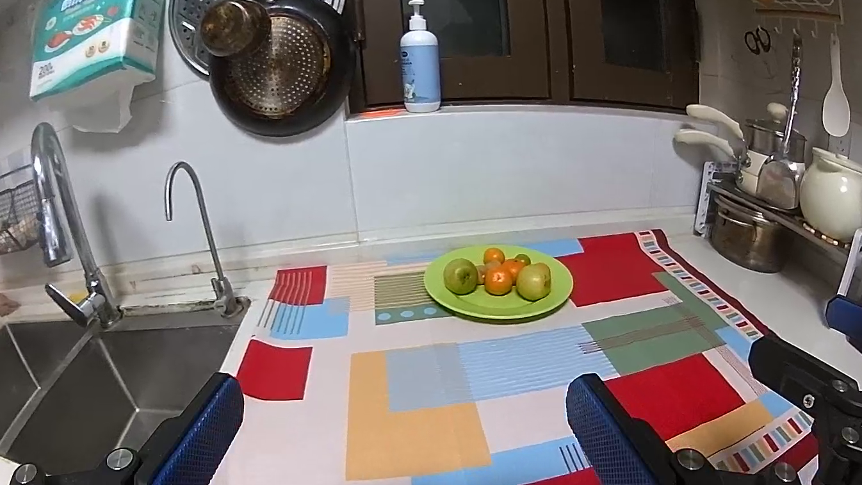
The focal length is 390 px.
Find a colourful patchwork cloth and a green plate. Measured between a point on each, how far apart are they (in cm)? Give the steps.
Colourful patchwork cloth: at (428, 405), depth ≈ 37.6 cm
Green plate: at (556, 293), depth ≈ 51.5 cm
Offset across the image ≈ 21.2 cm
Depth offset = 51.5 − 37.6 = 13.9 cm
Straight-line distance = √(offset across the image² + depth offset²) = √(21.2² + 13.9²) = 25.4 cm
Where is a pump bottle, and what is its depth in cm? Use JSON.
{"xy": [419, 69], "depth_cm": 55.7}
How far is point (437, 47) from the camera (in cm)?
55.2
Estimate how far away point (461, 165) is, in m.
0.62
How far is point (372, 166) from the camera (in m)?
0.61
